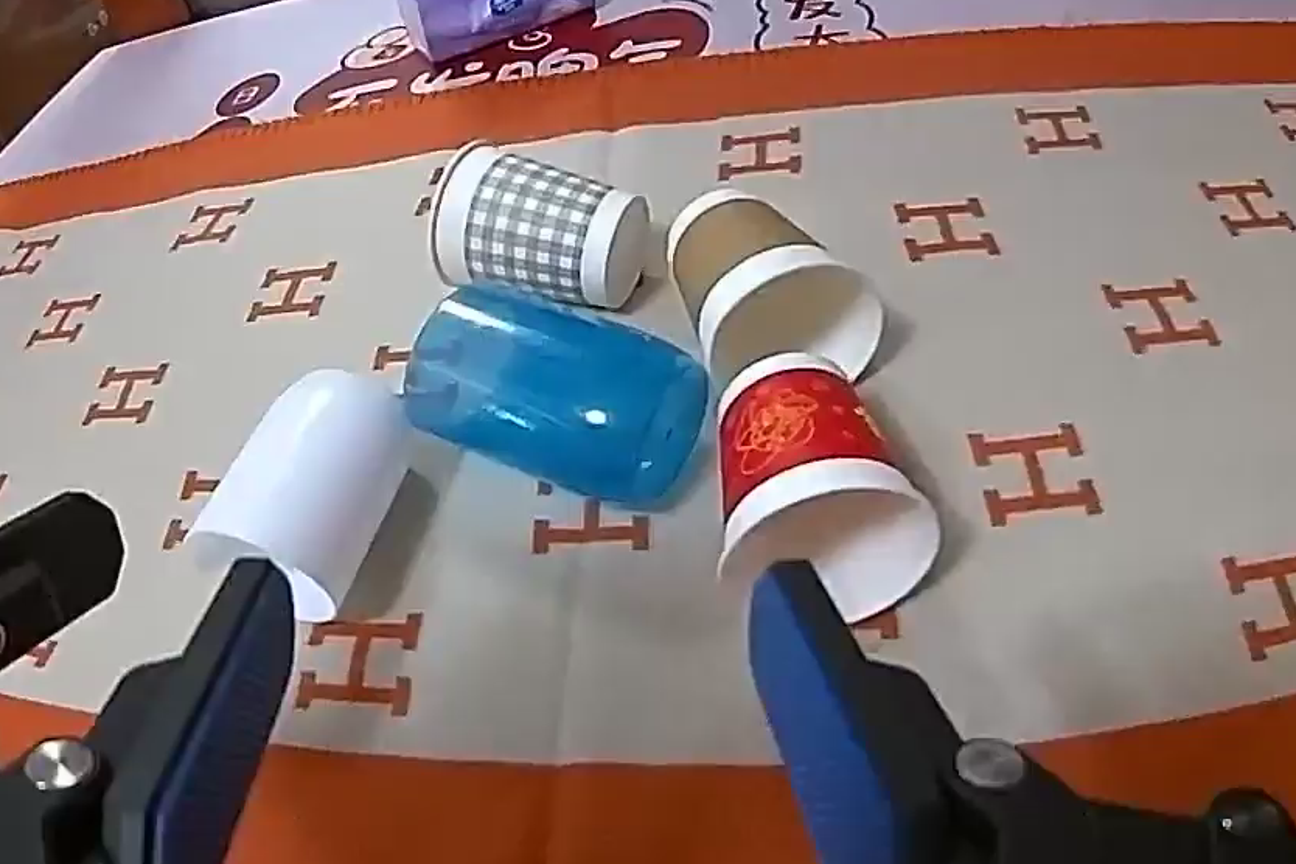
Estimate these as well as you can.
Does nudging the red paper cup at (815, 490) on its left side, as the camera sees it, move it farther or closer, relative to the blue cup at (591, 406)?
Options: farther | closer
farther
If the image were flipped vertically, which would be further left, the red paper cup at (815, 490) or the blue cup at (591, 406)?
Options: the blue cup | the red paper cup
the blue cup
